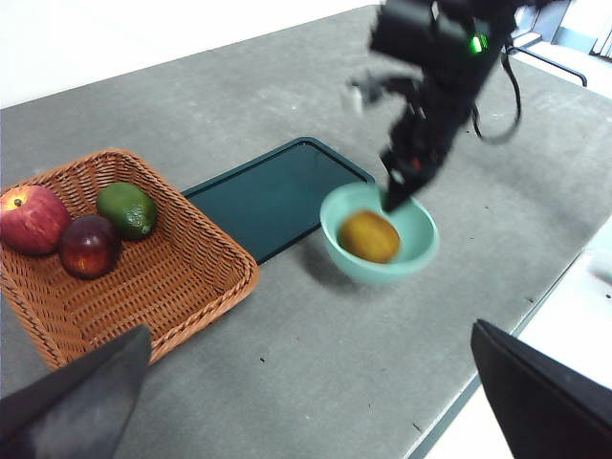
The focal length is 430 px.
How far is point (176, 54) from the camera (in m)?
0.88
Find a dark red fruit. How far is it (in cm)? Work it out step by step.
Pixel: (89, 247)
Edges: (75, 219), (102, 275)
Apparent size = √((102 − 75)² + (275 − 219)²) = 62 px
Physical size ≈ 6.4 cm
Depth = focal length × physical size / apparent size = 430 × 6.4 / 62 = 44.4 cm
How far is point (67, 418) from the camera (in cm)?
8.7
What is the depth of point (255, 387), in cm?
41.5
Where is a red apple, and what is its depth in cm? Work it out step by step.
Pixel: (33, 217)
Edges: (35, 185), (35, 255)
Apparent size = 255 − 185 = 70 px
Physical size ≈ 7.5 cm
Depth = focal length × physical size / apparent size = 430 × 7.5 / 70 = 46.1 cm
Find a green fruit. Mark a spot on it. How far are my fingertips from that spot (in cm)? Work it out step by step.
Where the fingertips would meet: at (316, 334), depth ≈ 12.3 cm
Green fruit: at (127, 209), depth ≈ 48.6 cm
Ahead = object depth − fingertip depth = 48.6 − 12.3 = 36.3 cm
Right of the fingertips ≈ -20.8 cm
Down from the fingertips ≈ -5.2 cm
Total distance = √(ahead² + right² + down²) = √(36.3² + (-20.8)² + (-5.2)²) = 42.2 cm
